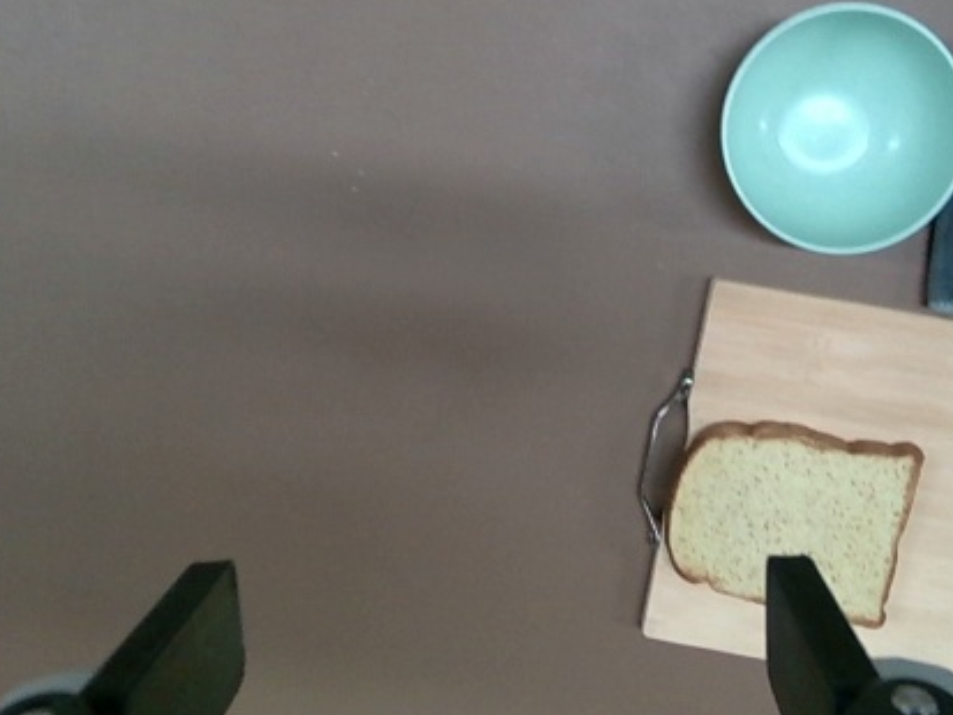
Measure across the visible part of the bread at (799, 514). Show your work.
Real span ≈ 13.9 cm
Edge pixels: (676, 486), (899, 538)
Apparent span = √((899 - 676)² + (538 - 486)²) = 229 px
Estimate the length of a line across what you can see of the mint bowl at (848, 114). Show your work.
Real span ≈ 13.5 cm
Edge pixels: (848, 3), (848, 252)
Apparent span = 252 - 3 = 249 px
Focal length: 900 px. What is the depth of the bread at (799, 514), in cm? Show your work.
Depth = focal length × real span / apparent span = 900 × 13.9 / 229 = 54.6 cm
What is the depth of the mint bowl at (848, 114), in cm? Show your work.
Depth = focal length × real span / apparent span = 900 × 13.5 / 249 = 48.8 cm
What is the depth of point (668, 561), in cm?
56.3
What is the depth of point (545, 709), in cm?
58.9
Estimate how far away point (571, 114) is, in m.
0.53
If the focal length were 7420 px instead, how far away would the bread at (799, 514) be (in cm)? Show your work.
Depth = focal length × real span / apparent span = 7420 × 13.9 / 229 = 450.4 cm
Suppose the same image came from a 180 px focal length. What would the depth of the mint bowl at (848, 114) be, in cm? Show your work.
Depth = focal length × real span / apparent span = 180 × 13.5 / 249 = 9.8 cm
